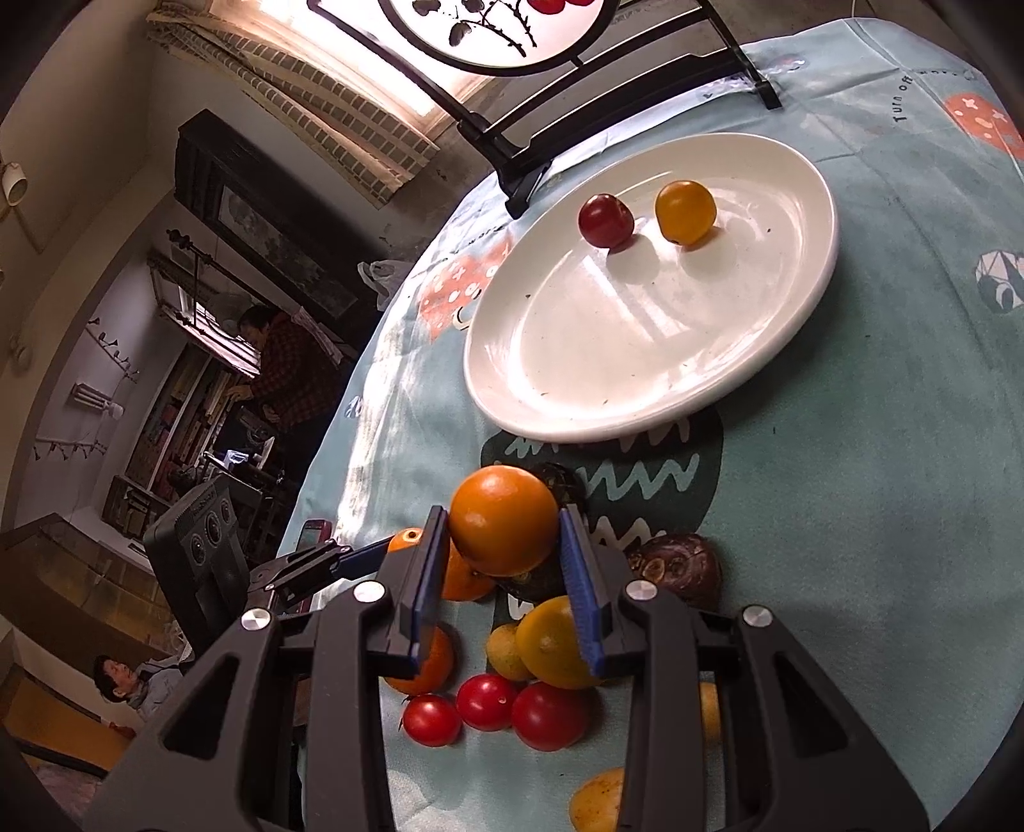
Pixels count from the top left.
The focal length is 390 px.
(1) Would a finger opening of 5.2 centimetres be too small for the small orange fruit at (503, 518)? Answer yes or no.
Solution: No.
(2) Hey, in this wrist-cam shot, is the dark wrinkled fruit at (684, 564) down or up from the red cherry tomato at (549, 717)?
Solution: Up.
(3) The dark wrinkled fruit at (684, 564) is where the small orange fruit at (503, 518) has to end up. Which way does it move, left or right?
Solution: Right.
